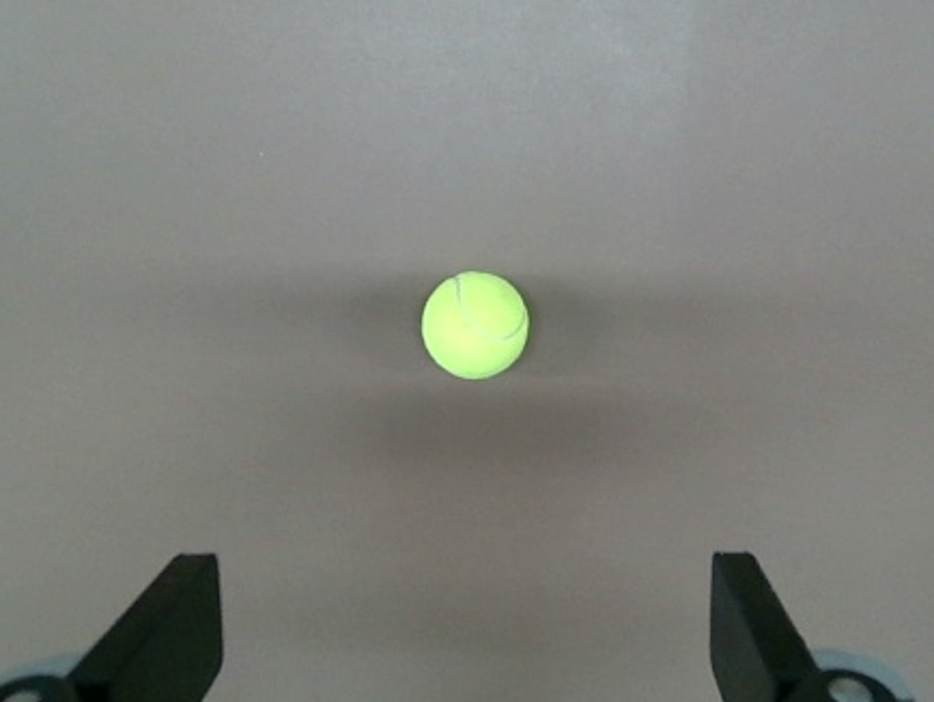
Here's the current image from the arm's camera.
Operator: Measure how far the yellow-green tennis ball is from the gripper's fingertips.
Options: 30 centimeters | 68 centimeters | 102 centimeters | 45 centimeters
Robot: 30 centimeters
